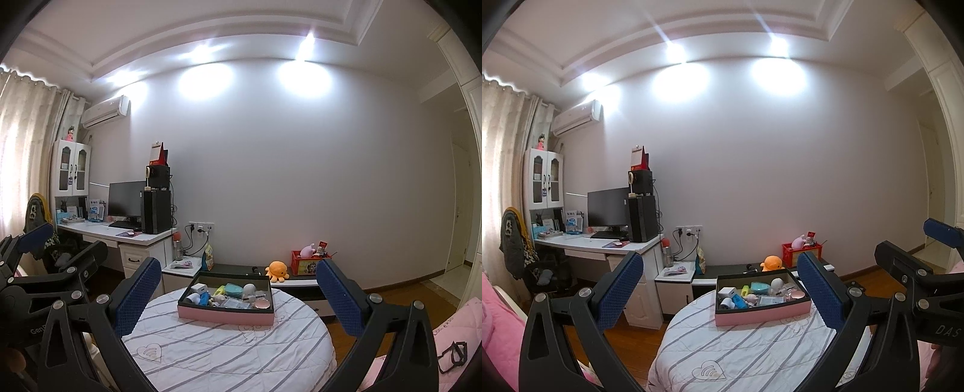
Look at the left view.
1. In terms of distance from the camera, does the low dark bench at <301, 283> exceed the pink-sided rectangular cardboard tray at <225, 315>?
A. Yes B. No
A
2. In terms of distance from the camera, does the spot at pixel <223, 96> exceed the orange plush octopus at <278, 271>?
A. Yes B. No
A
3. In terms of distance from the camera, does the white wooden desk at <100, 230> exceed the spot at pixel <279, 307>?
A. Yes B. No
A
